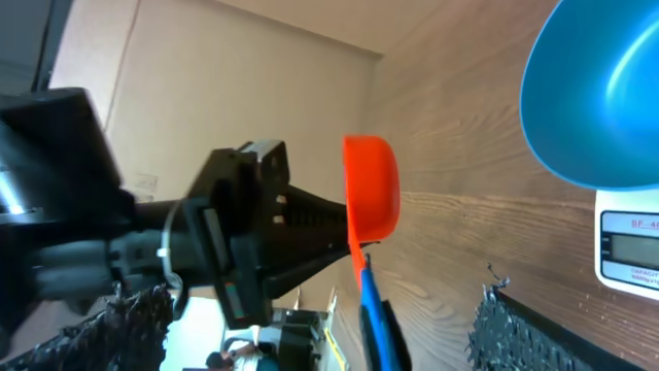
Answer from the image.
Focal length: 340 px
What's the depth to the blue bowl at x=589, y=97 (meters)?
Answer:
~0.272 meters
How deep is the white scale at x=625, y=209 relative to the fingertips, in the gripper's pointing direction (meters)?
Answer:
~0.160 meters
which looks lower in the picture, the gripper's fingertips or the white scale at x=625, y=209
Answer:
the gripper's fingertips
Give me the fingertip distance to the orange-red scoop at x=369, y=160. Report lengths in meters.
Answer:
~0.092 meters
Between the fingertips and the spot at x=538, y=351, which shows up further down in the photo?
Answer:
the spot at x=538, y=351
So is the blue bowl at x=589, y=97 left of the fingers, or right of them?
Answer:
right
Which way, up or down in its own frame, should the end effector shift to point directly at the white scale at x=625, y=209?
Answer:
down
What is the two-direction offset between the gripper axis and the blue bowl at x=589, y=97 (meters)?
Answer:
0.215 meters to the right and 0.023 meters up
